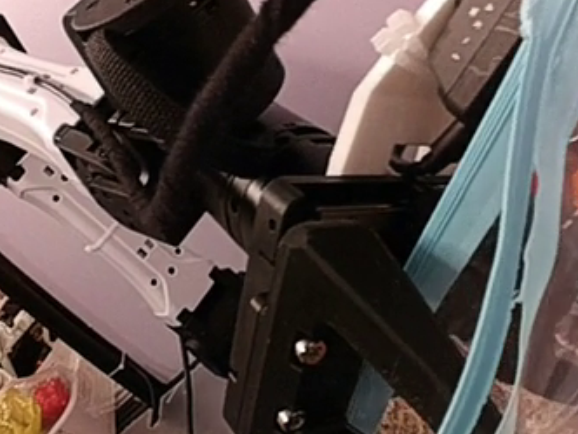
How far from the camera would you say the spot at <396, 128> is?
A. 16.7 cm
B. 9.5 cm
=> A
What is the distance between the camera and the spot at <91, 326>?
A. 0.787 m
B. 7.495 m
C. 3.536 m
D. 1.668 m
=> A
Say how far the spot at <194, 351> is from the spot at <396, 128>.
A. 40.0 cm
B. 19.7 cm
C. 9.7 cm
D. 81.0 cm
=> A
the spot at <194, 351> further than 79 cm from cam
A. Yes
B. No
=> B
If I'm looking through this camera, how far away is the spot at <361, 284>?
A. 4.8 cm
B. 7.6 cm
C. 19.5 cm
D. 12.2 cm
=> D
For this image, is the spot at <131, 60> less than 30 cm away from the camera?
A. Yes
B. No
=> A
